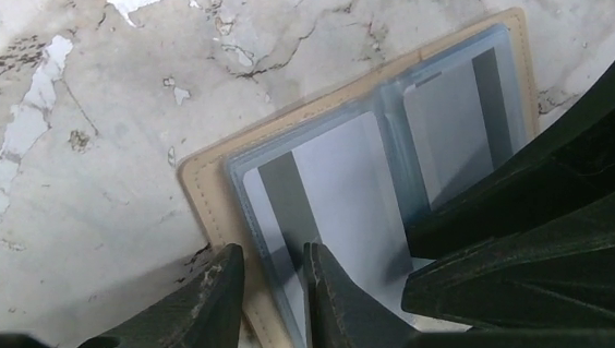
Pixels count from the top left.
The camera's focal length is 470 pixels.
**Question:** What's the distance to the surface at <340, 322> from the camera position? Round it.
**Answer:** 8 cm

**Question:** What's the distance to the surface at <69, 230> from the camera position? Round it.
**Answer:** 13 cm

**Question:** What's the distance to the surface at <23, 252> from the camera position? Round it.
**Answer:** 12 cm

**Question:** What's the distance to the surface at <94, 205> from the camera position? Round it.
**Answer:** 13 cm

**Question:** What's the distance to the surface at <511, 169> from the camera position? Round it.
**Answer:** 16 cm

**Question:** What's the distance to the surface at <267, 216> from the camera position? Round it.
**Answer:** 16 cm

